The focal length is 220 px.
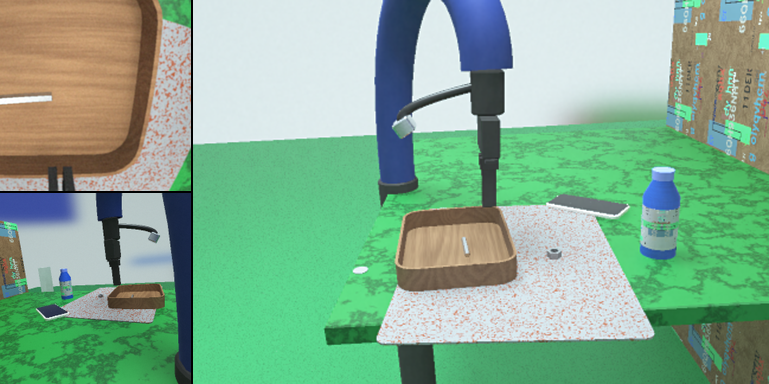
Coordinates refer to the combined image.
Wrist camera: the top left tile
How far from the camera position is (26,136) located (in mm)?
203

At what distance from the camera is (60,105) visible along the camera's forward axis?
198mm

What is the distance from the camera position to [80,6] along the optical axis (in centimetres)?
17.0

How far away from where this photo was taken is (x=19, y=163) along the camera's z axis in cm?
19.8

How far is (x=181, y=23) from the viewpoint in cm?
19.6

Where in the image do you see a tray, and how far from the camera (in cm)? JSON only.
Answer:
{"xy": [22, 55], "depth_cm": 17.5}

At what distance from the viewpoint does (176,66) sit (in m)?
0.208

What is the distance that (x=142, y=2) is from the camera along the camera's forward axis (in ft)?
0.548

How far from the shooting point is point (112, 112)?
21.0 cm
